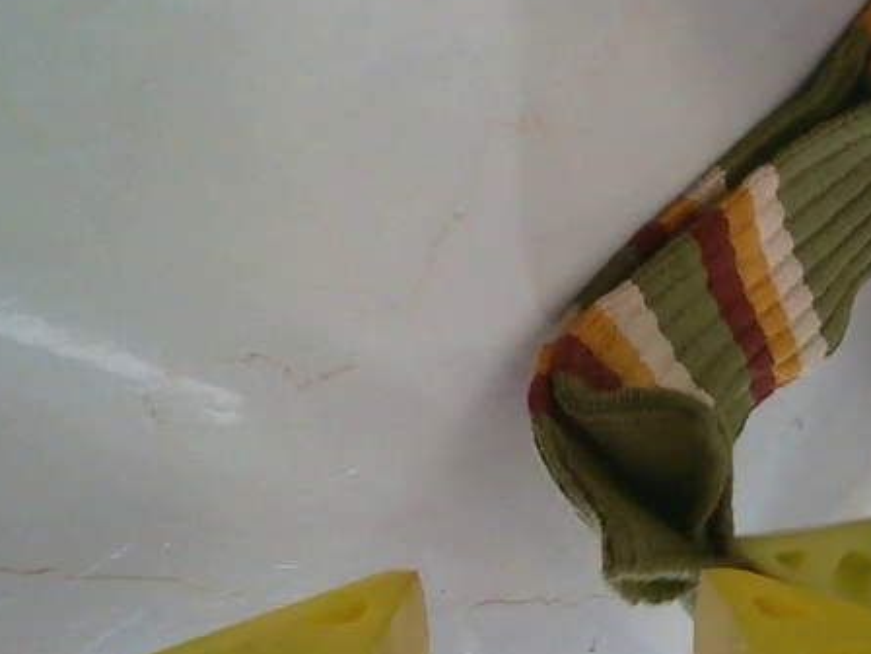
the olive-brown sock seen at (x=780, y=248) offset from gripper (L/R) (millimeters) = 58 right
the olive-brown sock seen at (x=780, y=248) ahead of fingertips along the gripper's pointing direction (millimeters) = 119
